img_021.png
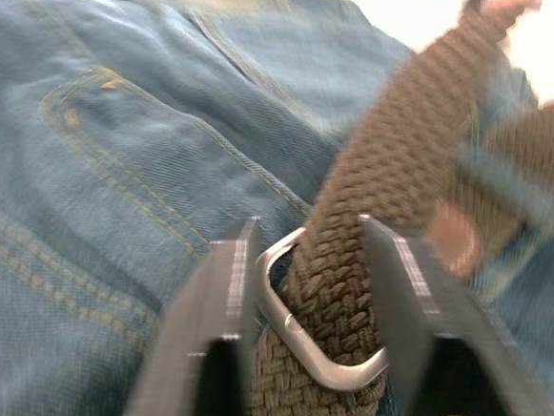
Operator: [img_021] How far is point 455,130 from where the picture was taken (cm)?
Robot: 10.6 centimetres.
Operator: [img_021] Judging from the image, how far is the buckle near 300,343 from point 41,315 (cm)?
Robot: 6.2 centimetres.
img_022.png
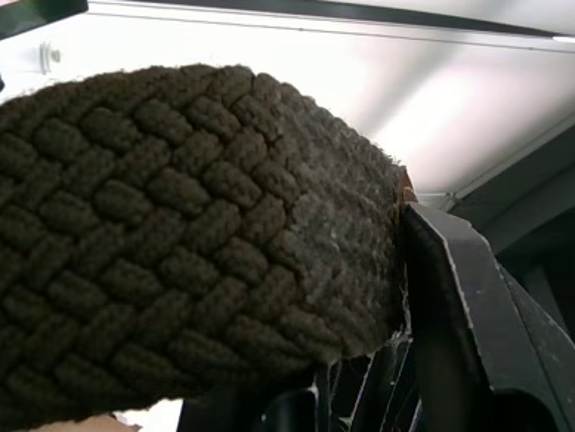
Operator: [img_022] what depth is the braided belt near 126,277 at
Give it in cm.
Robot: 6.2 centimetres.
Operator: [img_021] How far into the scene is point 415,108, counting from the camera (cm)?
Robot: 10.6 centimetres.
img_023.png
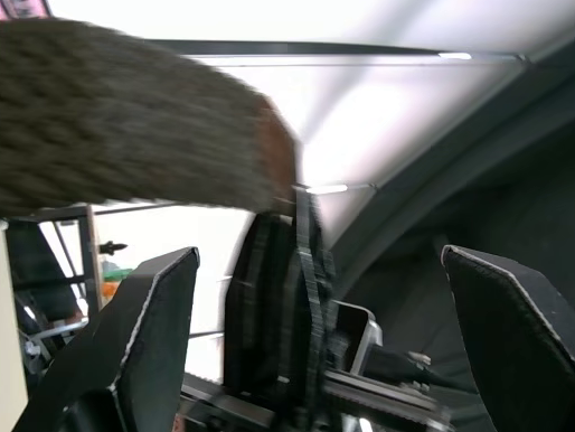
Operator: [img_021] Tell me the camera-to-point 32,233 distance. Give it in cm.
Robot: 10.5 centimetres.
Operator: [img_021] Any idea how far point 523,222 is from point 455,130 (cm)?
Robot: 6.0 centimetres.
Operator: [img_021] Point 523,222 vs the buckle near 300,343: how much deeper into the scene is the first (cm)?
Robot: 5.1 centimetres.
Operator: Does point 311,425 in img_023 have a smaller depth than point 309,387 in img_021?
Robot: No.
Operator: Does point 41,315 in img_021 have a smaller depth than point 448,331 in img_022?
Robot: No.
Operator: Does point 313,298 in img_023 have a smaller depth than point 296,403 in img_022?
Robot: No.
